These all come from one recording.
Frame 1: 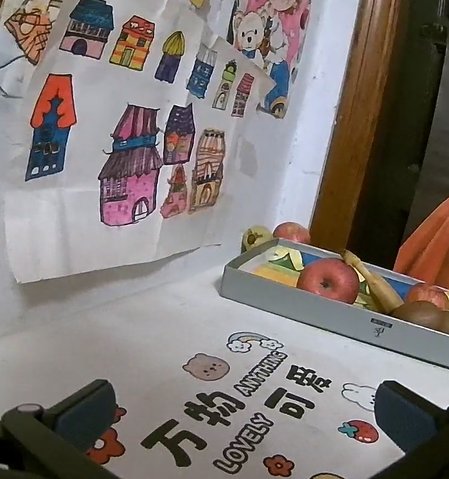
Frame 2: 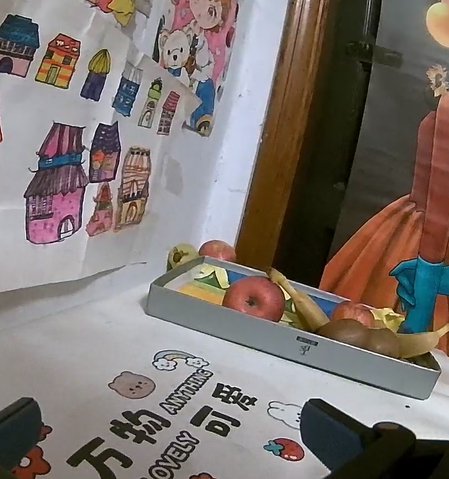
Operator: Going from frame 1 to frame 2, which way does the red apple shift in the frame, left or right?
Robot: left
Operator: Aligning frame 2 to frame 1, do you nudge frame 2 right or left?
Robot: right
